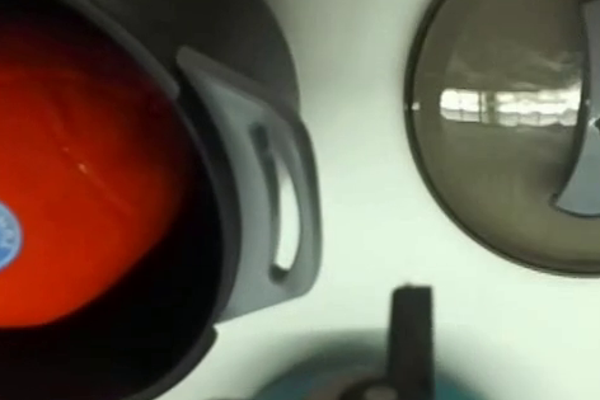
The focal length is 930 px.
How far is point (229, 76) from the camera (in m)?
0.193
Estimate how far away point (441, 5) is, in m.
0.262
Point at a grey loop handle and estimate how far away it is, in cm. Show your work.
Position in the image: (266, 147)
Edges: (238, 74), (279, 302)
Span in pixels = √((279 − 238)² + (302 − 74)²) = 232 px
Physical span ≈ 5.3 cm
Distance from the camera = focal length × physical span ÷ span in pixels = 930 × 5.3 ÷ 232 = 21.2 cm
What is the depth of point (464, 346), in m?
0.312
